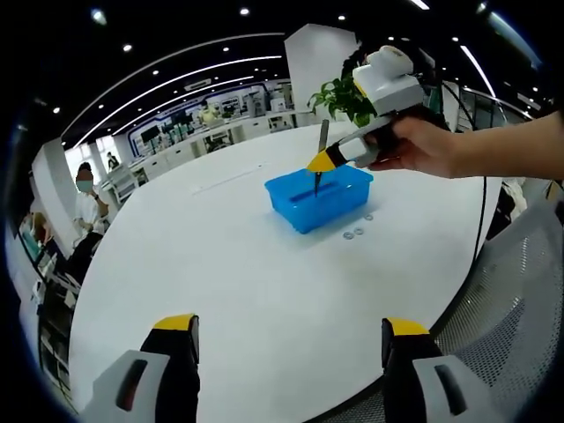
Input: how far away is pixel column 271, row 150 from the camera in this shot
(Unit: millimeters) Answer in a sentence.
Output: From where the picture was taken, pixel column 271, row 150 is about 705 mm away.
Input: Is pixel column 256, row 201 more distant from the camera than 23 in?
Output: No.
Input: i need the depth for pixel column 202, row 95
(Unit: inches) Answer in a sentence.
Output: Relative to the camera, pixel column 202, row 95 sits at a depth of 141.0 in.
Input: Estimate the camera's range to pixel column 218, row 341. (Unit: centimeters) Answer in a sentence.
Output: Seen from the camera, pixel column 218, row 341 lies at a depth of 16.8 cm.
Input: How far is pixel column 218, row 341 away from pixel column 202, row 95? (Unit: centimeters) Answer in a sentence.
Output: In the real scene, pixel column 218, row 341 and pixel column 202, row 95 are separated by 545.0 cm, point to point.
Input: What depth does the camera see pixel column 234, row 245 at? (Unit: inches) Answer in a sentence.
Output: The distance from the camera to pixel column 234, row 245 is 11.5 in.
